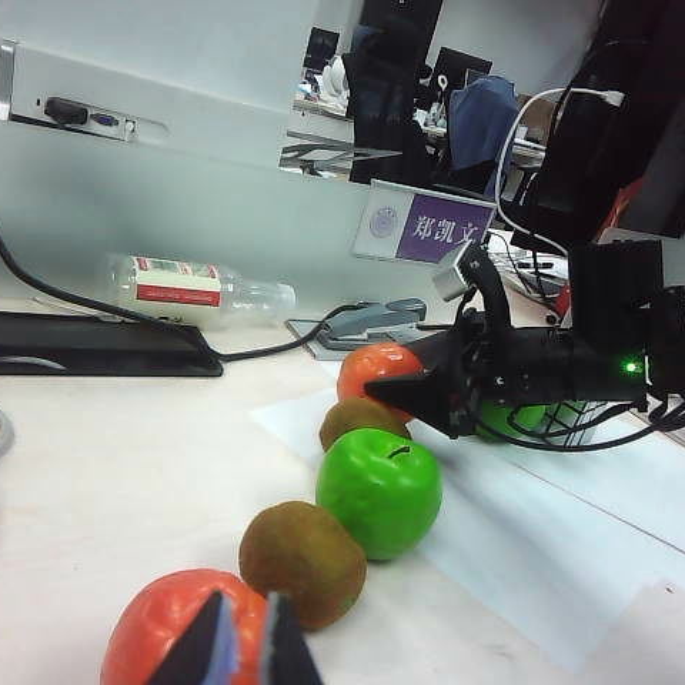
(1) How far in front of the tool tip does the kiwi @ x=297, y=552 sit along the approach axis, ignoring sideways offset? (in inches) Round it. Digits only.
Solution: 7
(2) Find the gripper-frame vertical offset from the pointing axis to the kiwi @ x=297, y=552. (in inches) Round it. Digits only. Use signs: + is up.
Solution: -7
